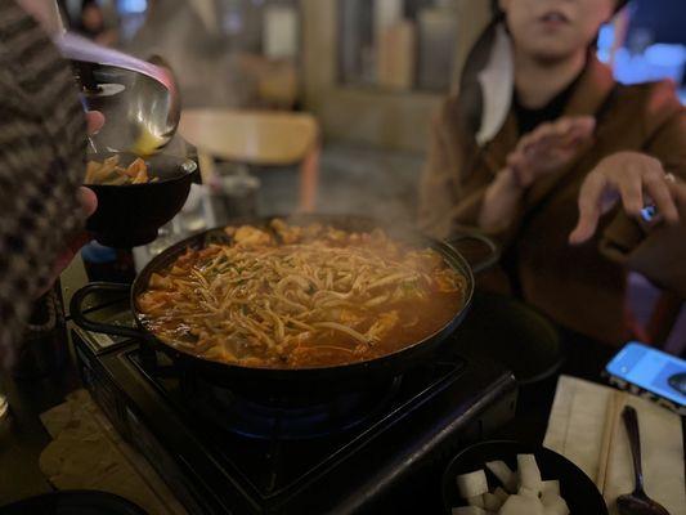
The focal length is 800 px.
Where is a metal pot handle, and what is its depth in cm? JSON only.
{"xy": [98, 325], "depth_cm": 68.8}
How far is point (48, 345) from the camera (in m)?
0.858
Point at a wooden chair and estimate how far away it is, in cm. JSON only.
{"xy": [256, 142], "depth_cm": 181.4}
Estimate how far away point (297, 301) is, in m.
0.804
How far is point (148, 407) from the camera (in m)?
0.730
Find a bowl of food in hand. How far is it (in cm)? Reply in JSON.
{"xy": [135, 196], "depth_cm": 71.7}
